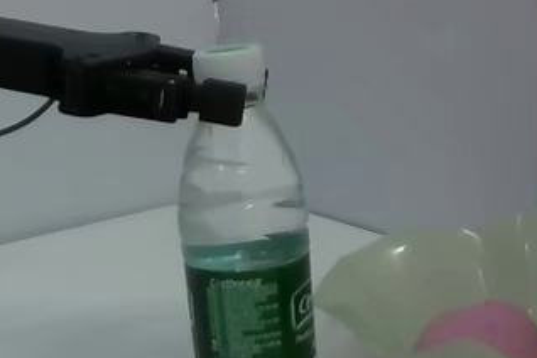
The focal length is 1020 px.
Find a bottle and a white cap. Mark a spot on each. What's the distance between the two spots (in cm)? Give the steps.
Bottle: pixel (242, 188), depth ≈ 46.1 cm
White cap: pixel (238, 61), depth ≈ 45.4 cm
Difference across the image ≈ 5.6 cm
Depth difference = 46.1 - 45.4 = 0.7 cm
Straight-line distance = sqrt(difference across the image^2 + depth difference^2) = sqrt(5.6^2 + 0.7^2) = 5.6 cm
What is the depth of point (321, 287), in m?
0.542
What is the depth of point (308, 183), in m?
0.889
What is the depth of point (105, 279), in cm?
78.8
